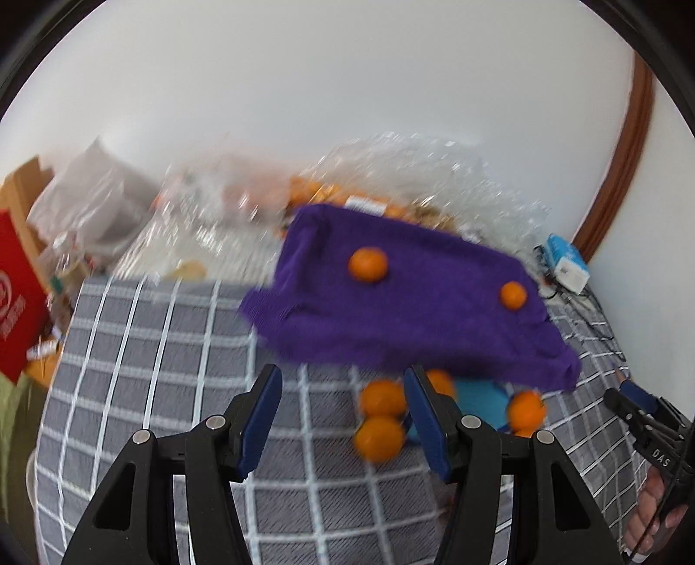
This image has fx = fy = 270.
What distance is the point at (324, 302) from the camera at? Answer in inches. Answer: 10.0 inches.
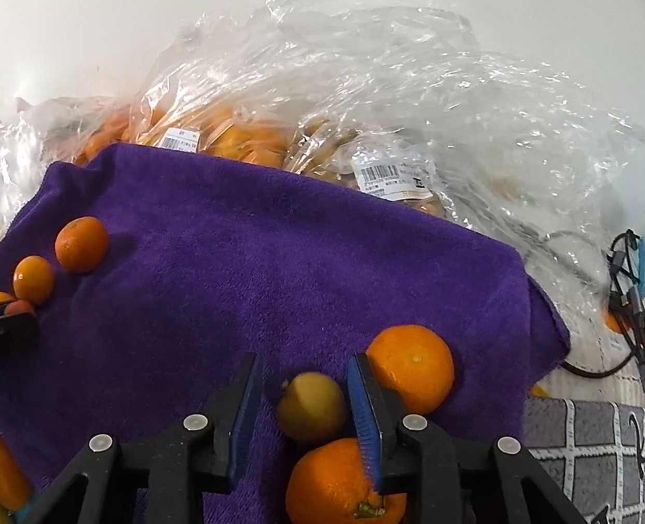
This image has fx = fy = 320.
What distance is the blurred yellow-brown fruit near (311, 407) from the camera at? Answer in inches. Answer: 4.2 inches.
